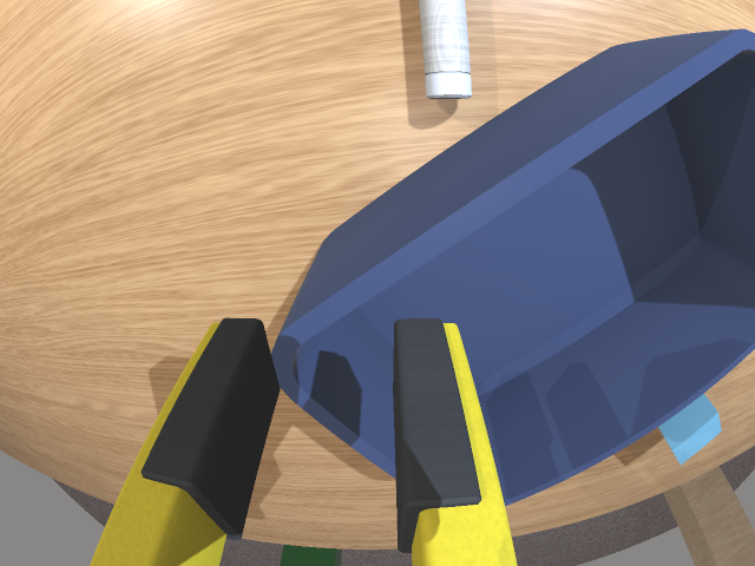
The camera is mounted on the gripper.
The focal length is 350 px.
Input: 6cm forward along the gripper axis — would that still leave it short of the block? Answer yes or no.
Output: No.
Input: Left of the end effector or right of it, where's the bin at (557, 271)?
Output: right
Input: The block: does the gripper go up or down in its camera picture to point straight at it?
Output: down
